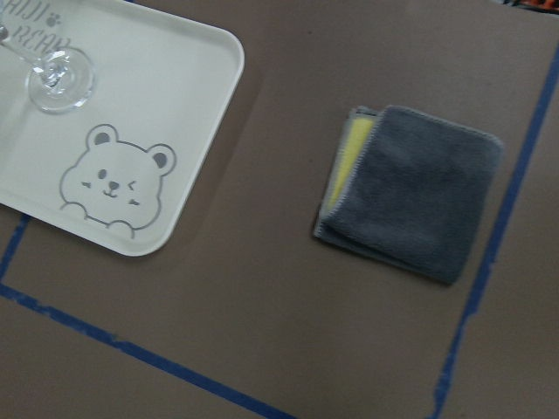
The camera is separated from the point at (x=88, y=56) by 40 cm.
The point at (x=510, y=96) lies at roughly 35 cm from the camera.
From the lens, the point at (x=7, y=251) is about 37 cm away.
The point at (x=306, y=345) is at a depth of 33 cm.
Between the point at (x=311, y=257) and the point at (x=524, y=49), the distance is 26 cm.
As far as I can tell, the point at (x=311, y=257) is 34 cm from the camera.
The scene depth at the point at (x=407, y=144) is 34 cm.
